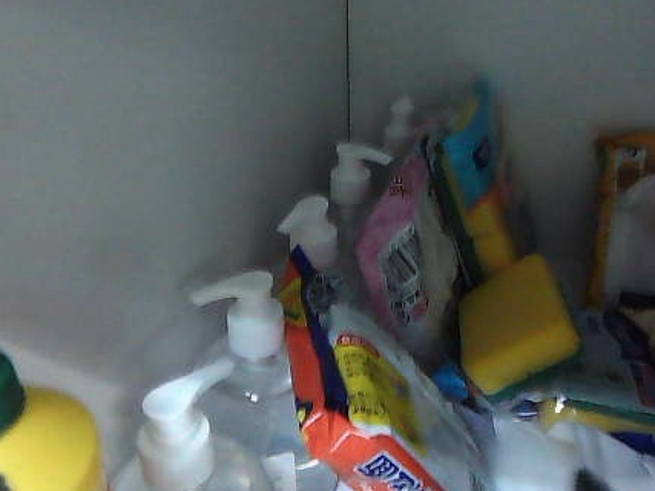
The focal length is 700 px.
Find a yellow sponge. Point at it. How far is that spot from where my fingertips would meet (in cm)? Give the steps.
Where the fingertips would meet: pixel (284, 485), depth ≈ 9.6 cm
Yellow sponge: pixel (516, 324), depth ≈ 44.6 cm
Ahead = object depth - fingertip depth = 44.6 - 9.6 = 35.0 cm
Right of the fingertips ≈ 11.5 cm
Down from the fingertips ≈ 3.3 cm
Straight-line distance = √(ahead² + right² + down²) = √(35.0² + 11.5² + 3.3²) = 37.0 cm
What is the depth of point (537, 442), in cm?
41.6
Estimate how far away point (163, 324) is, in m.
0.351
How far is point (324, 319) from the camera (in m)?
0.351
